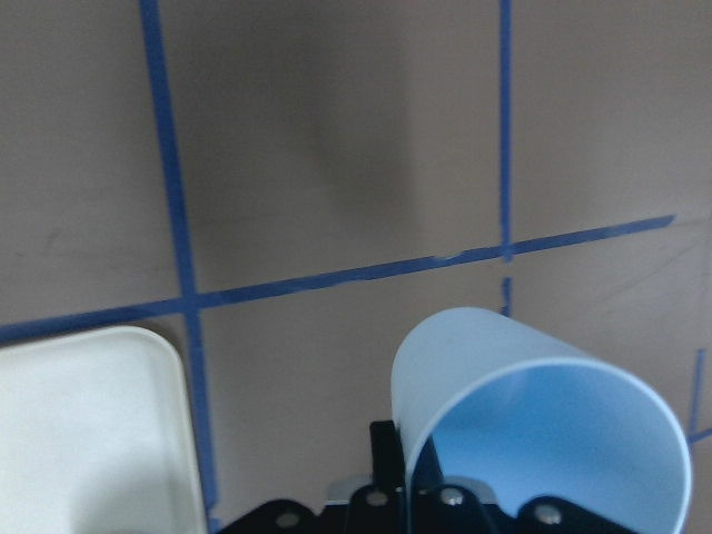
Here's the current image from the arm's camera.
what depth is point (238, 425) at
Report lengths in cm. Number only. 35.2
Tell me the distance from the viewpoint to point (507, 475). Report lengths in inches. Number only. 7.1
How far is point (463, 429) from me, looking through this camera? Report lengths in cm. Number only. 20.4
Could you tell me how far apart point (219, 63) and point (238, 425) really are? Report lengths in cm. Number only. 23.3
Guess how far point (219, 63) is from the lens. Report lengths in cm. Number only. 30.5
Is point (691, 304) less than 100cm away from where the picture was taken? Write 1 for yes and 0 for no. 1
